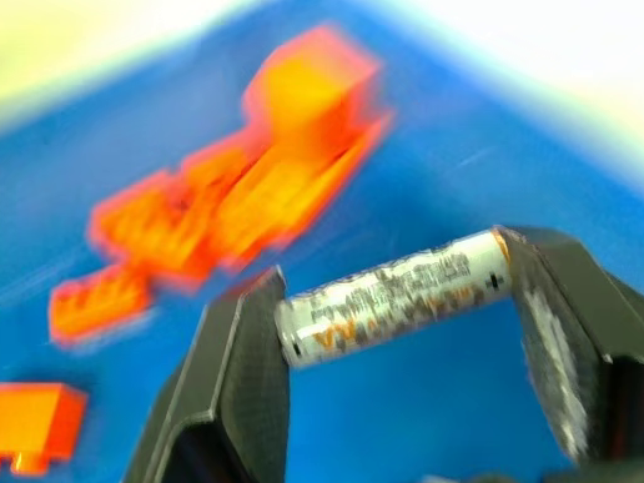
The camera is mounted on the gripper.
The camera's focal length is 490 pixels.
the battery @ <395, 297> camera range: 9.2 cm
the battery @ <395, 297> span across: 1.4 cm
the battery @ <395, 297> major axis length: 4.6 cm
